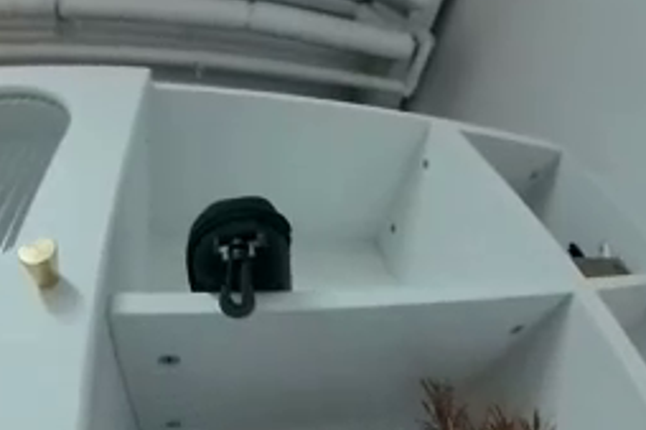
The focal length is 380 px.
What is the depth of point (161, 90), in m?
0.420
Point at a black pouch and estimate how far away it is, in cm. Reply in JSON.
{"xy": [240, 248], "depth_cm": 20.2}
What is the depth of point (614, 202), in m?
0.496
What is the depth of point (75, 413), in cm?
14.4
